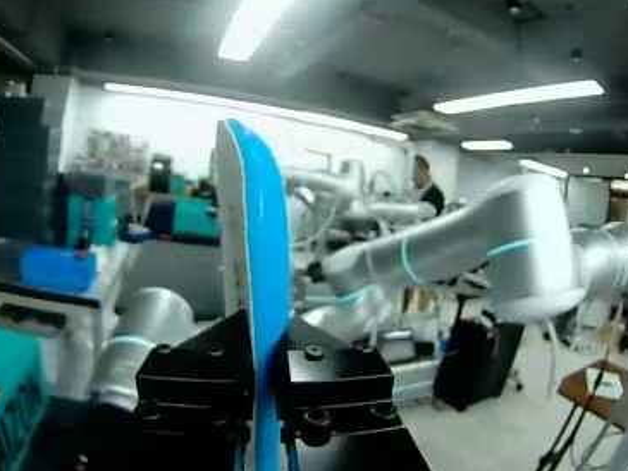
Point (338, 2) has a depth from the camera of 2.69 metres.
Of point (49, 119) and the insole at pixel (253, 281), the one sitting further away is point (49, 119).
Point (296, 62) is at a depth of 3.73 metres.
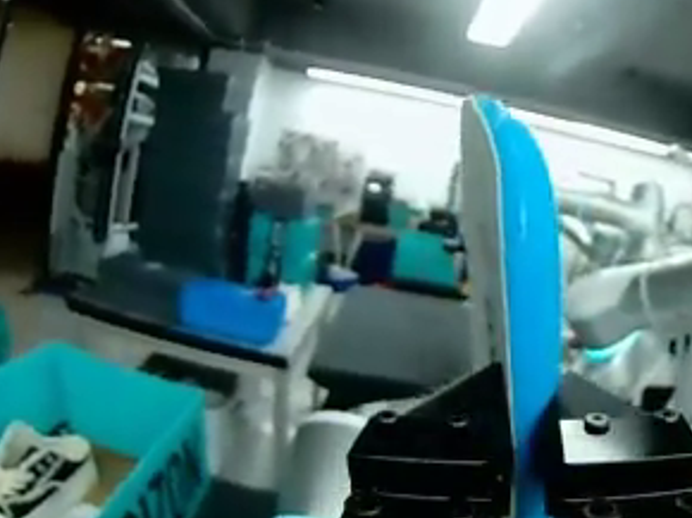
Point (437, 37) has a depth from the camera of 4.65 metres.
Of point (106, 285) and point (406, 146), the one sitting further away is point (406, 146).
Point (218, 464) is at a depth of 1.45 metres.
